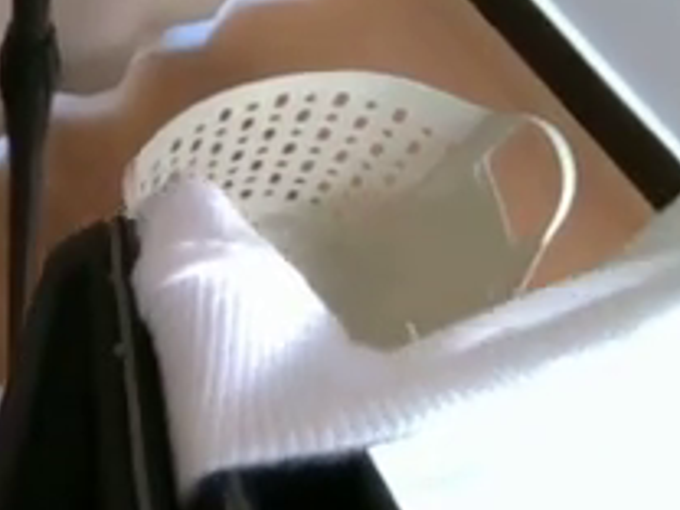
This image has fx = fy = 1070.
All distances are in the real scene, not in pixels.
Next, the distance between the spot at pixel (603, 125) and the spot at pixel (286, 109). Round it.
60 cm

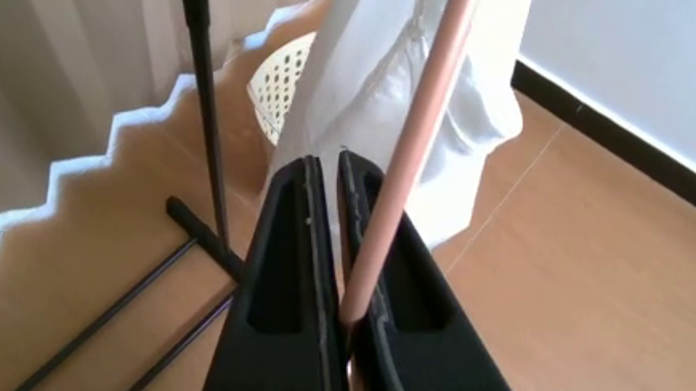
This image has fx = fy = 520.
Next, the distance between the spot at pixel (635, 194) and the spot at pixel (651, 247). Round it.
15 cm

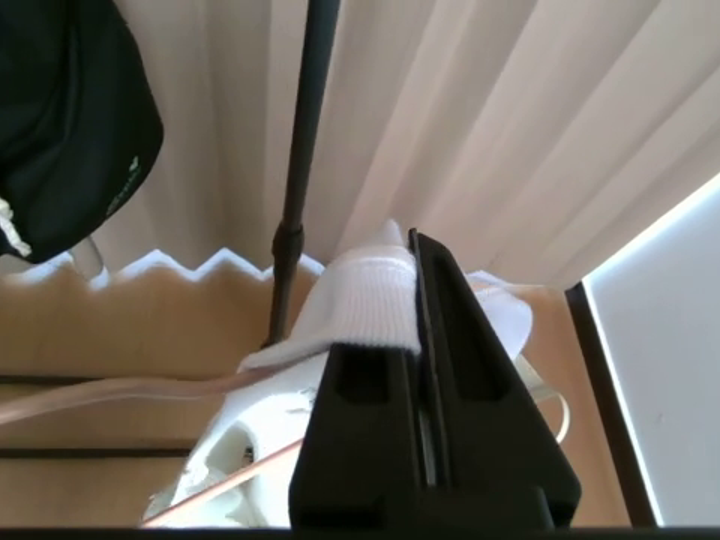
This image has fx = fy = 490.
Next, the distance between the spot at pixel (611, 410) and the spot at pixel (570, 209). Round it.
61 cm

